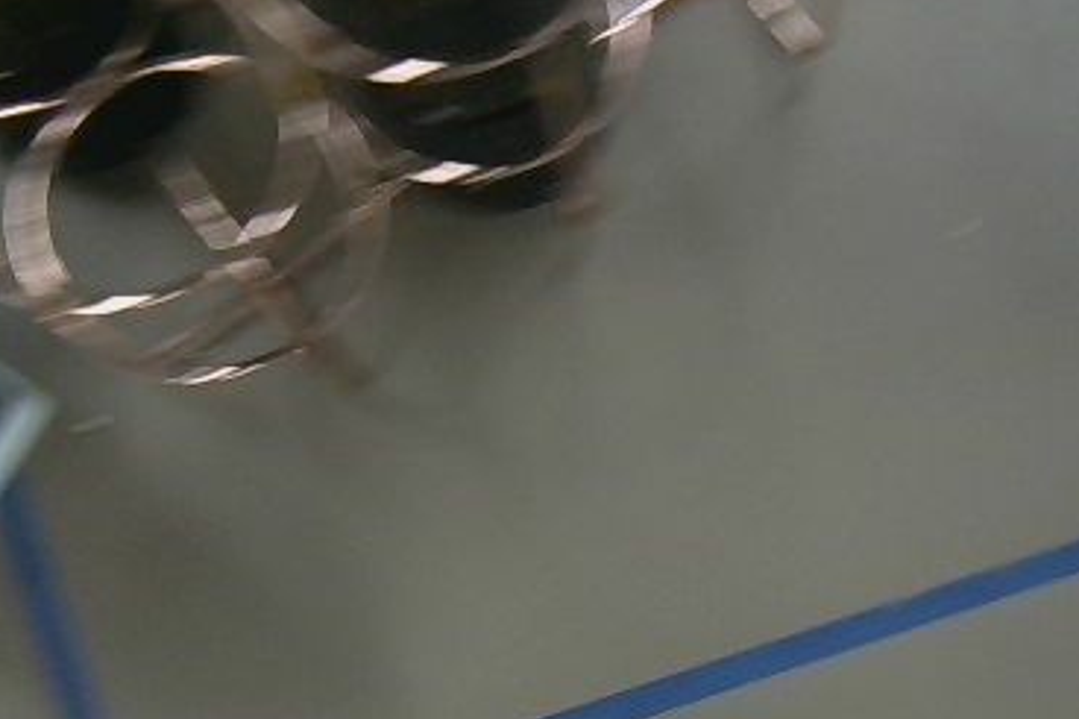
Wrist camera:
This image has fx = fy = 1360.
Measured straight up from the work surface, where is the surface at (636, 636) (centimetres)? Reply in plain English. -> Its height is 0.0 cm.
